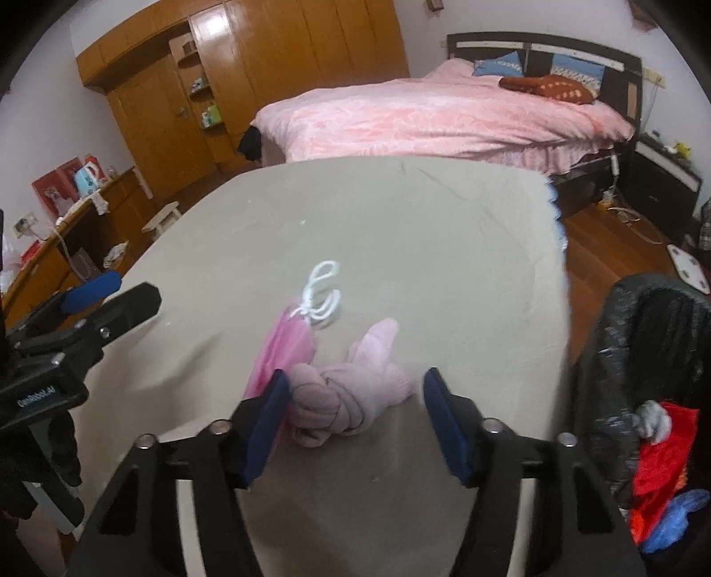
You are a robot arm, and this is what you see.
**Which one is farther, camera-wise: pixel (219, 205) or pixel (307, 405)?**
pixel (219, 205)

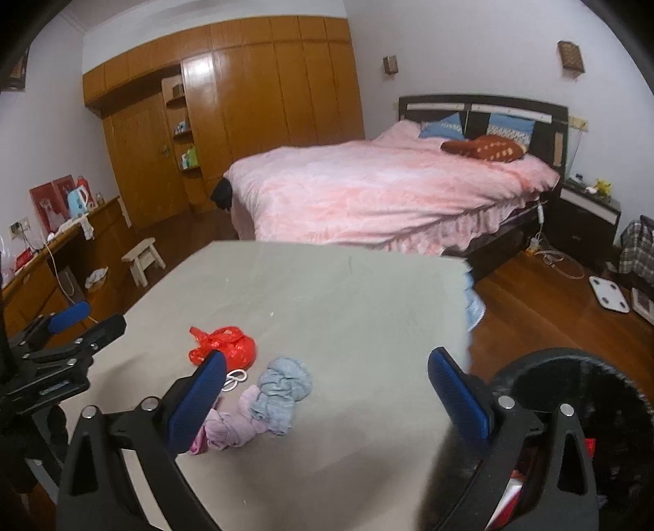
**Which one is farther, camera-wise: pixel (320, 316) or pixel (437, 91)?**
pixel (437, 91)

